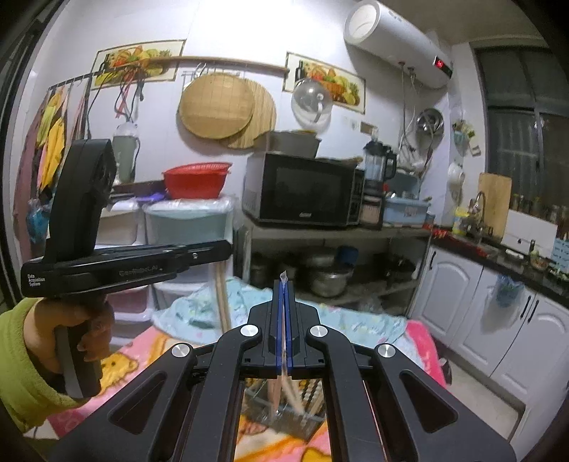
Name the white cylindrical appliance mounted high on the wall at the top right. A water heater
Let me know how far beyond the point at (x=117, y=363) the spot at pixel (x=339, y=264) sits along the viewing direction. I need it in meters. Estimated 0.759 m.
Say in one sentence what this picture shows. A hand-held black gripper with a pistol-style grip points into a cluttered kitchen, toward a utensil holder on a table covered with colourful cloths.
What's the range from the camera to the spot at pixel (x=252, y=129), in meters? 1.010 m from the camera.
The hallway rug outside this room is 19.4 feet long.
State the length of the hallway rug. The hallway rug is 19.4 feet long.
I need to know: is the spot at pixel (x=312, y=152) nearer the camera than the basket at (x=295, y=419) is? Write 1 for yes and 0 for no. 0
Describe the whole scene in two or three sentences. A kitchen with white walls has a shelf of appliances and pots in the middle, stacked plastic drawers on the left and white cabinets with a dark countertop on the right. In front is a table with bright patterned coverings and a holder of utensils. A hand in a yellow-green sleeve holds a black device on the left, and dark gripper parts fill the bottom of the view.
